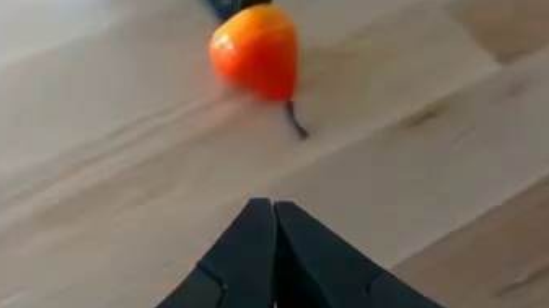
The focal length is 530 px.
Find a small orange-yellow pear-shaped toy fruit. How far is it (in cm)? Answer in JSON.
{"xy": [253, 49], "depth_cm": 18.2}
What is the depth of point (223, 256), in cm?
7.7
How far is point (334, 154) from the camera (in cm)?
19.0
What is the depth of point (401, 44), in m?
0.218
